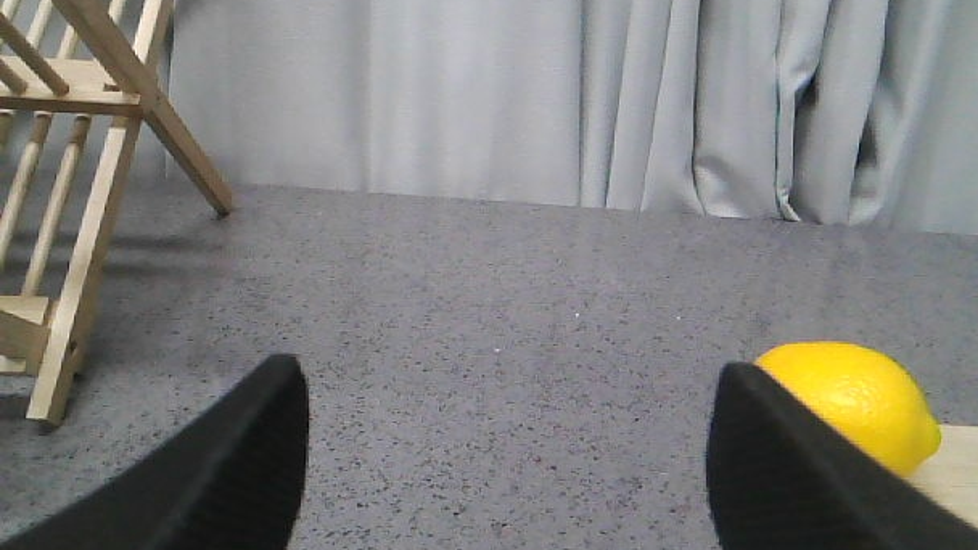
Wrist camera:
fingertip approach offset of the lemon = 0.20 meters.
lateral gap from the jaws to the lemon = Right 0.15 meters.
